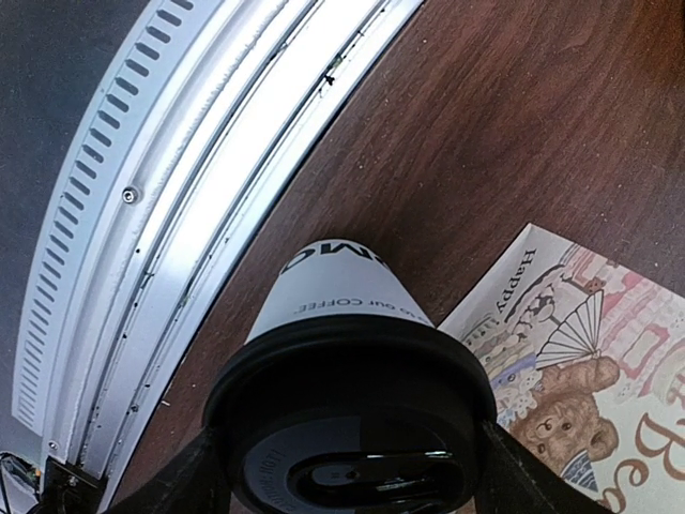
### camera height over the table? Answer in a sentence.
The camera is at 19.7 cm.

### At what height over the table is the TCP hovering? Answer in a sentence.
The drop is 12.8 cm.

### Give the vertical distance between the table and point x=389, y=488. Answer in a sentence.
It's 13.6 cm up.

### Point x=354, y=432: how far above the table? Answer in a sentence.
It's 13.8 cm up.

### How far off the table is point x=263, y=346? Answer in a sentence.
Its height is 12.1 cm.

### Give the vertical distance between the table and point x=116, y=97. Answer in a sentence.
It's 0.0 cm up.

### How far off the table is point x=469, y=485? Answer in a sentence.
It's 14.3 cm up.

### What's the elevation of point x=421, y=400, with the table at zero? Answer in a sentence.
Its height is 13.6 cm.

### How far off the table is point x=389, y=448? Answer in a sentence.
Its height is 13.8 cm.

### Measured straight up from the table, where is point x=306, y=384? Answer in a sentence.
It's 13.1 cm up.

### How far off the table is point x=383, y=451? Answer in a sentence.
It's 13.8 cm up.

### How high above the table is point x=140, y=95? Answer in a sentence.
It's 0.0 cm up.

